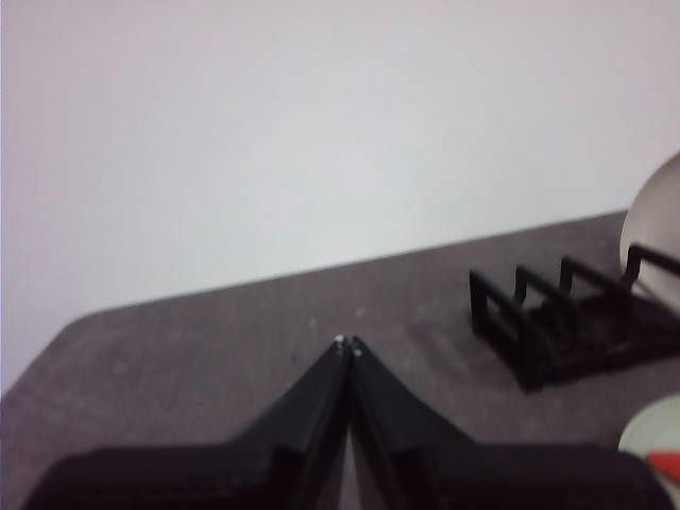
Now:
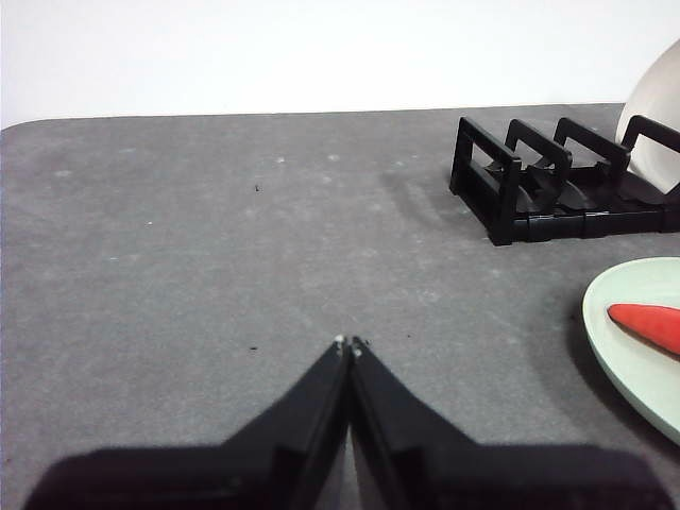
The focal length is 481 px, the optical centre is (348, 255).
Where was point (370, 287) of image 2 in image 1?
hidden
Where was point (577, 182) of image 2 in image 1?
[593, 315]
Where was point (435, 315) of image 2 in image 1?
hidden
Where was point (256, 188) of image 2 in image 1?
[293, 358]
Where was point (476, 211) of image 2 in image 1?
[502, 355]
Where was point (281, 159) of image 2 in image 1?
[313, 322]
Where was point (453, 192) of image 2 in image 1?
[476, 336]
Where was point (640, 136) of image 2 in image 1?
[643, 261]
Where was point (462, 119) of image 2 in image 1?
[471, 273]
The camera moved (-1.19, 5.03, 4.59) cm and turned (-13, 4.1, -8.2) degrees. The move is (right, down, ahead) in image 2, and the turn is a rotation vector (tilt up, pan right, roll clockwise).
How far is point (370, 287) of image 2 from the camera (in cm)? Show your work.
In image 1: hidden, so can't triangulate
Depth ≈ 36.6 cm
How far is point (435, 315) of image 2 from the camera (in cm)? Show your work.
In image 1: hidden, so can't triangulate
Depth ≈ 33.8 cm
